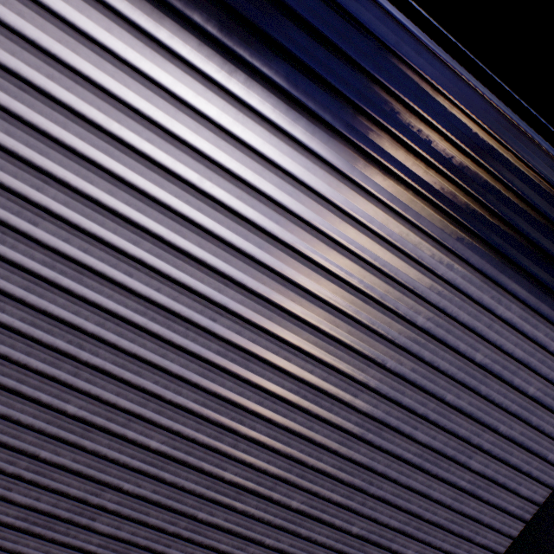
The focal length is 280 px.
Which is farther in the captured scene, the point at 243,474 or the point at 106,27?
the point at 243,474

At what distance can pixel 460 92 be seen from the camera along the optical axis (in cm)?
127

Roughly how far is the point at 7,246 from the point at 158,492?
4.52 ft

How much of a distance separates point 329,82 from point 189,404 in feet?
5.32

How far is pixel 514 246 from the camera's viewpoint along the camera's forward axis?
1.42 metres

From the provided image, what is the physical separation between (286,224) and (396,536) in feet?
6.43

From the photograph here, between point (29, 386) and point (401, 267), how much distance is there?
6.03 feet

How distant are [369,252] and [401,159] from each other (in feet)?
1.47

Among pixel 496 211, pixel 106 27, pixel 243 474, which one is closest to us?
pixel 106 27

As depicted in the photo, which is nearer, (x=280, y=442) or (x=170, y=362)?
(x=170, y=362)

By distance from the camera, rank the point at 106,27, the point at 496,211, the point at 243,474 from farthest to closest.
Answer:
the point at 243,474 > the point at 496,211 > the point at 106,27

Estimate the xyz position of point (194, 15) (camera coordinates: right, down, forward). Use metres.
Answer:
(-0.33, -1.04, 1.10)

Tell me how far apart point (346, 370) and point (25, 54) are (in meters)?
1.92

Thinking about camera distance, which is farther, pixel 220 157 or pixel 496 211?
pixel 496 211

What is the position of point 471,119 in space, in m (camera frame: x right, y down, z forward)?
(0.91, -0.73, 1.29)

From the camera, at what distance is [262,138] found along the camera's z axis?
1.20m

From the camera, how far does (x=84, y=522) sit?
55.9 inches

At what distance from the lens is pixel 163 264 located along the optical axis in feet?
4.09

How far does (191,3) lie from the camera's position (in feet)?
3.57

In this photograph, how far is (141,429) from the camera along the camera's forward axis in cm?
137

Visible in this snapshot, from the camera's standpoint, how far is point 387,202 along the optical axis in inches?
51.6

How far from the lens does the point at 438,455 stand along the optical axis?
5.24 ft

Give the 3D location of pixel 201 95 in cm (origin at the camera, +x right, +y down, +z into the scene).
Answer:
(-31, -75, 115)
